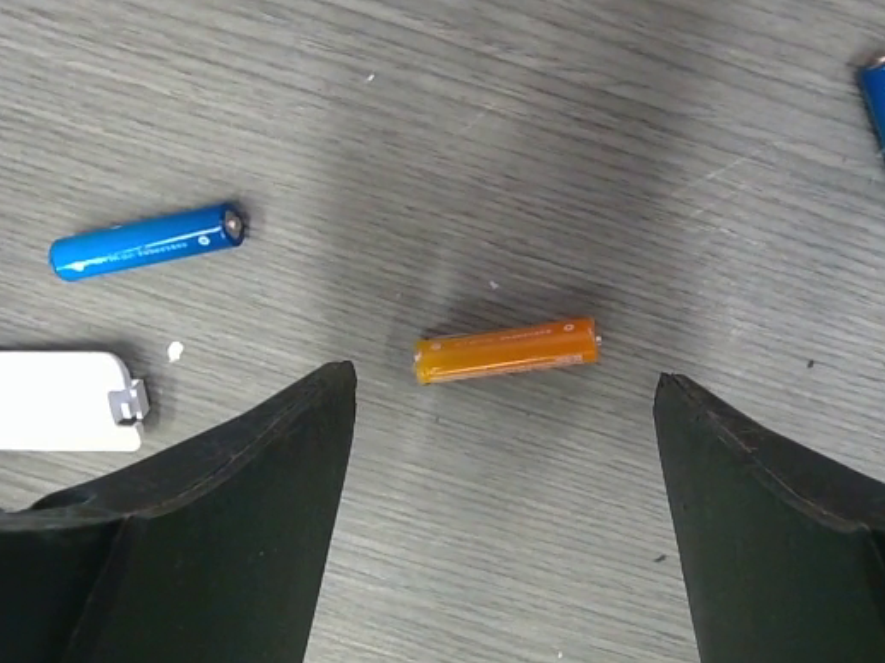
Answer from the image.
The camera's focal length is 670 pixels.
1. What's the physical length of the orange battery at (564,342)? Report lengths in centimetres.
Around 4.2 cm long.
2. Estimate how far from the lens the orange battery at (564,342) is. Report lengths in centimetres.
15.2 cm or so.
